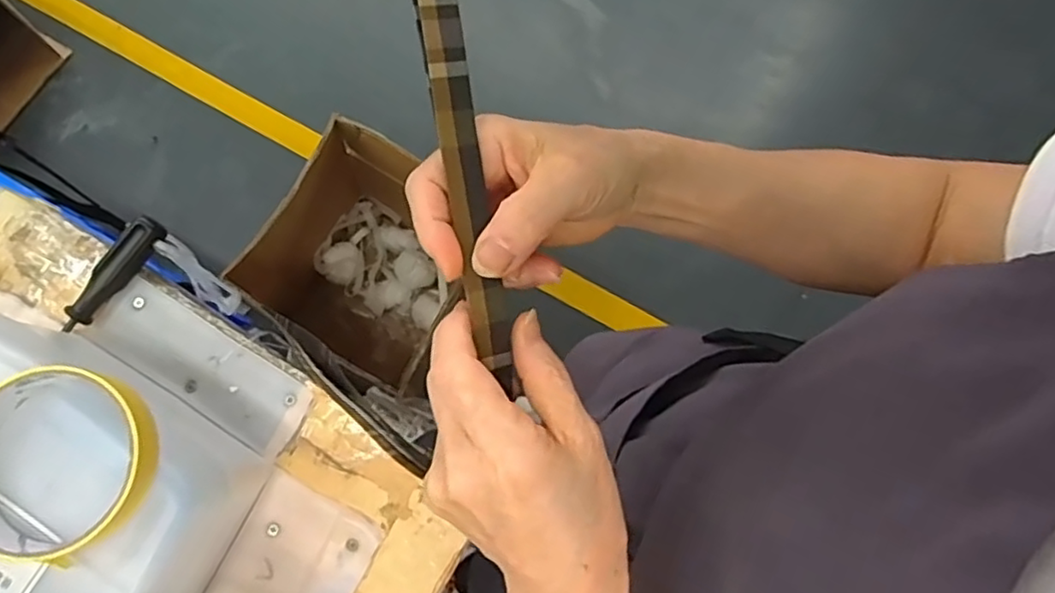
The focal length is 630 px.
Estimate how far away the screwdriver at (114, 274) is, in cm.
46.1
